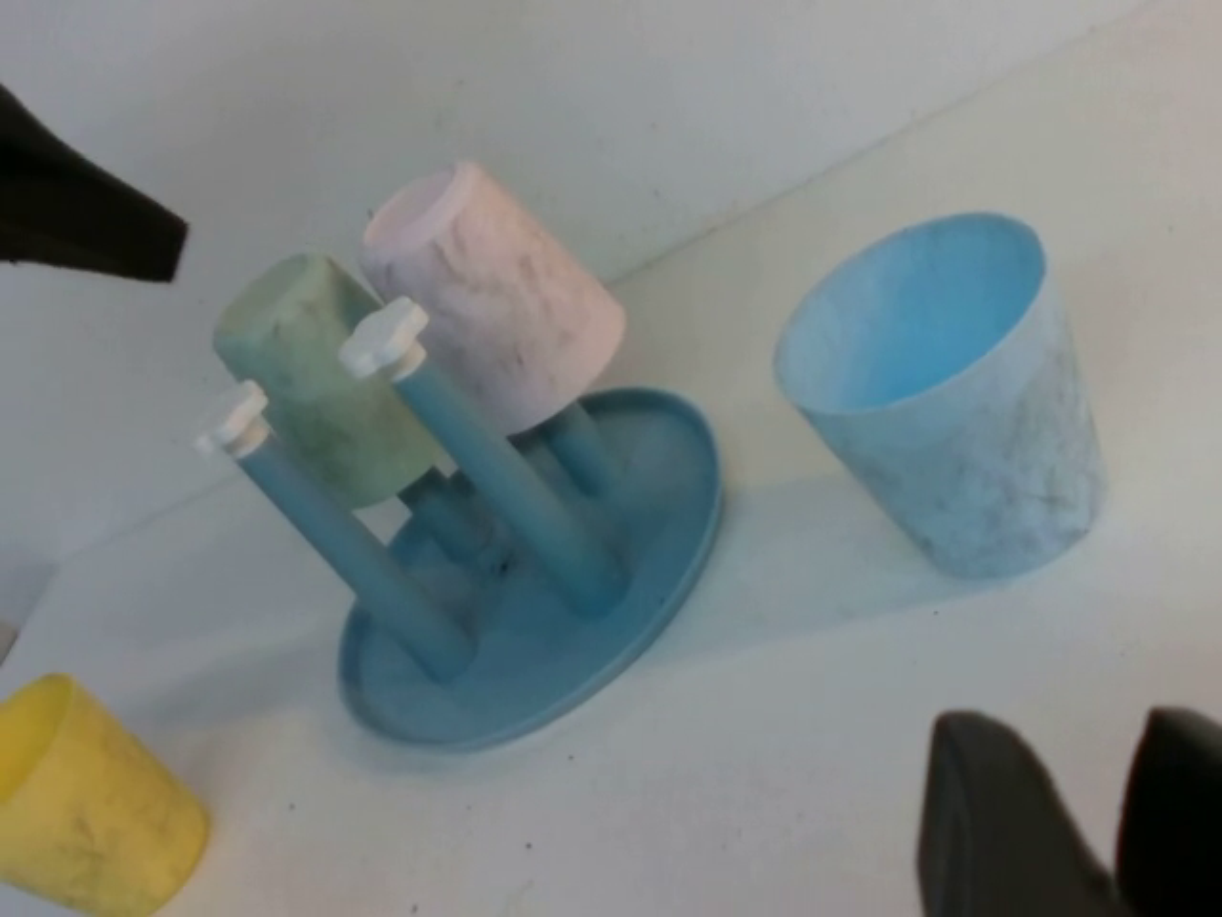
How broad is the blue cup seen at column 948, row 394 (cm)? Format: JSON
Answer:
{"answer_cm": 7.1}
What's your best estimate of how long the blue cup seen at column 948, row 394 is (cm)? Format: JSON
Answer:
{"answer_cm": 10.9}
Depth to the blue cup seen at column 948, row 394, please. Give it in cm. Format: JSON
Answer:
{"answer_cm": 30.1}
